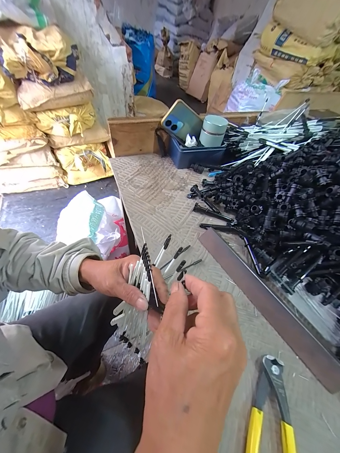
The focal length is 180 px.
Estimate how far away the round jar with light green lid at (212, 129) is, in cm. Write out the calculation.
Opposite edges: (217, 115), (209, 147)
Real size: about 9.0 cm
Size in the image = sqrt((217 - 209)^2 + (147 - 115)^2) = 33 px
Distance from the camera = focal length * real size / size in the image = 180 * 9.0 / 33 = 49.1 cm
